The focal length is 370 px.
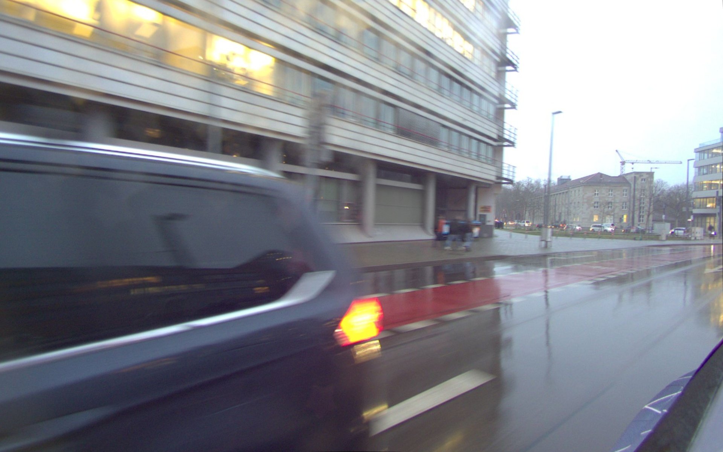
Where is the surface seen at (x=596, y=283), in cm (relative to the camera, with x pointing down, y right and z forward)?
(151, 612, 954)

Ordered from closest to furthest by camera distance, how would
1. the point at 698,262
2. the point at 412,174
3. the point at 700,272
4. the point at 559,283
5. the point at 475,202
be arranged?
the point at 559,283 < the point at 700,272 < the point at 698,262 < the point at 412,174 < the point at 475,202

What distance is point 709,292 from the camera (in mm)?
8570

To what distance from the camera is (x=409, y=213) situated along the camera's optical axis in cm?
2336

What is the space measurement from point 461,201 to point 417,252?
2024 centimetres

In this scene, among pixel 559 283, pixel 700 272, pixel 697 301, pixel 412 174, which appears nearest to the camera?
pixel 697 301

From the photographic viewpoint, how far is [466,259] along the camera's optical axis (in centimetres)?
1506

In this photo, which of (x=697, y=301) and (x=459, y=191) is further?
(x=459, y=191)

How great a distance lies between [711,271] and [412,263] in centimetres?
1031

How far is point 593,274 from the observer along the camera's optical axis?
11.2m

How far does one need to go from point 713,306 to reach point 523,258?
933 cm

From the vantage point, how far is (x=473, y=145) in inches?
1060

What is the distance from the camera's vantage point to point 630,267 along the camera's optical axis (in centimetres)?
1326

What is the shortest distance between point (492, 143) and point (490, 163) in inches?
76.6

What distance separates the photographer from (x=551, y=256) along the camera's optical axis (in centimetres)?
2455

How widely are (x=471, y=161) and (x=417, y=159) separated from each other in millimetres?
6800

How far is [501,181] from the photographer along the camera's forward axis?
111 ft

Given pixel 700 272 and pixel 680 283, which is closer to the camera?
pixel 680 283

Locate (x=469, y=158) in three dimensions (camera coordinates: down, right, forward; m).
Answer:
(-4.26, 7.91, 26.33)

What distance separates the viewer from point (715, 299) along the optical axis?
25.4 feet

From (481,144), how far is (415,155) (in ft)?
29.7

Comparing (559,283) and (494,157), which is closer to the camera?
(559,283)

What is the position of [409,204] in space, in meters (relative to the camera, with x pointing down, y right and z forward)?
(-1.01, 3.31, 23.35)
